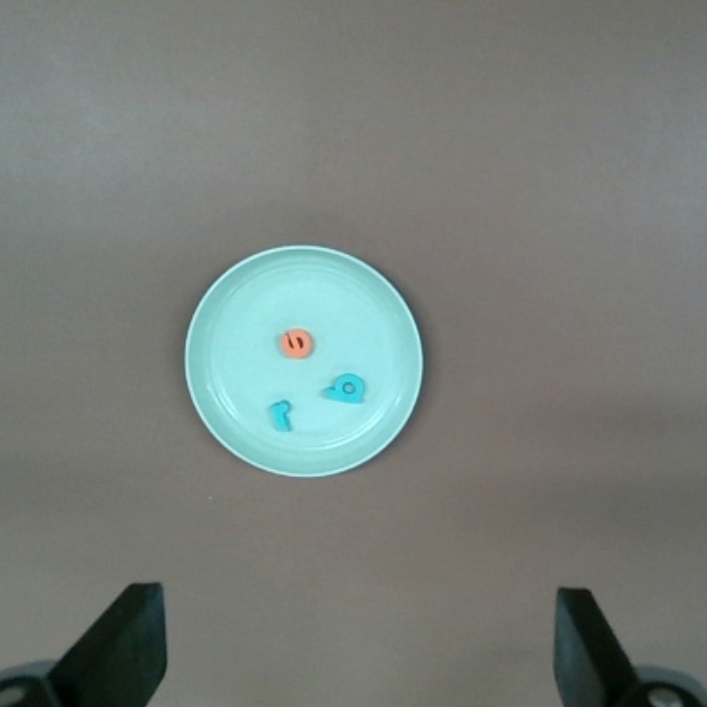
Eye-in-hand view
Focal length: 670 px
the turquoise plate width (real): 20 centimeters
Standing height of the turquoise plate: 2 centimeters
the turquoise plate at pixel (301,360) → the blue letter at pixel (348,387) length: 5 centimeters
